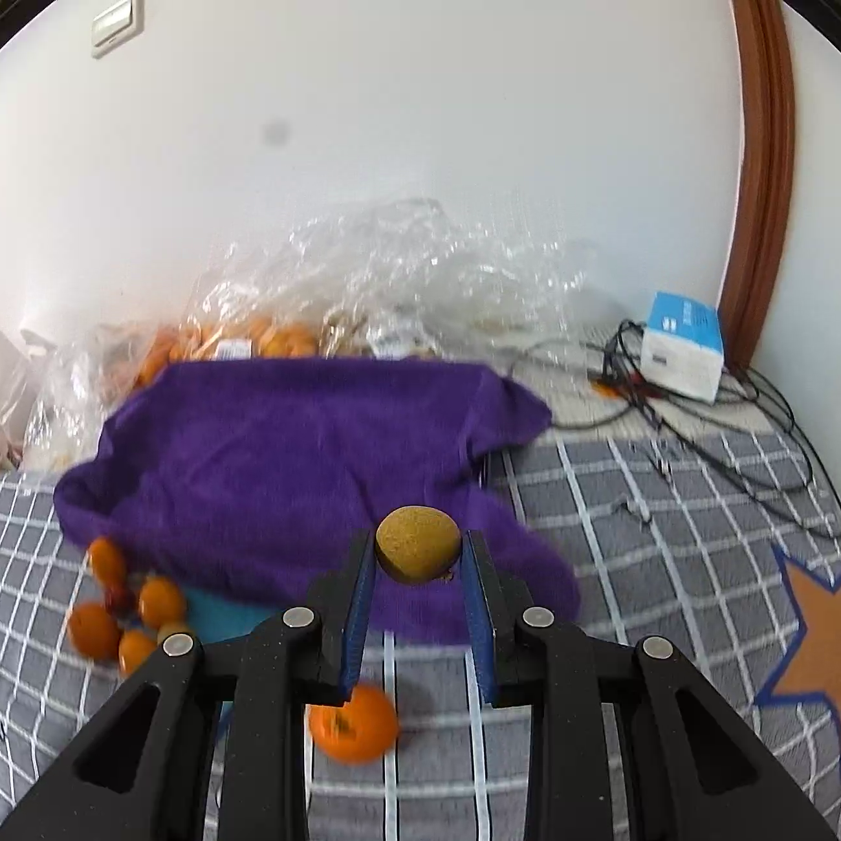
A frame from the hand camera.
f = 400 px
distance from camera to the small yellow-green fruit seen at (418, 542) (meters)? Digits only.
0.108

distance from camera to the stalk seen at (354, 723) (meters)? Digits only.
0.137

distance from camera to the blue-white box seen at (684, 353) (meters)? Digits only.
0.311

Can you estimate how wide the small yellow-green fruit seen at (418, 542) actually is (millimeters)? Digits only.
24

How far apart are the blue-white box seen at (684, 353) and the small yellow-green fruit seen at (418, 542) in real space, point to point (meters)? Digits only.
0.342

